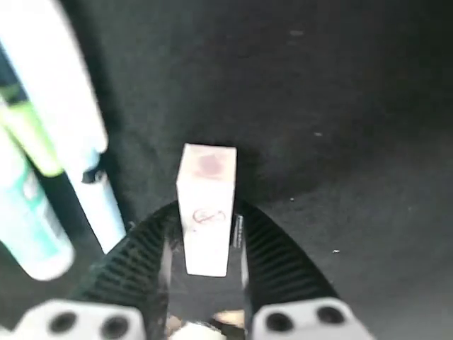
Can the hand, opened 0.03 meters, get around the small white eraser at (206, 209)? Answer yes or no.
yes

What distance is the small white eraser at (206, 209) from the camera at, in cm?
Estimated at 10.8 centimeters.

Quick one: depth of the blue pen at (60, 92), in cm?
About 8.3 centimeters from the camera.

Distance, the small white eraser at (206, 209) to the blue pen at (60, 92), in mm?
Close to 55 millimeters.

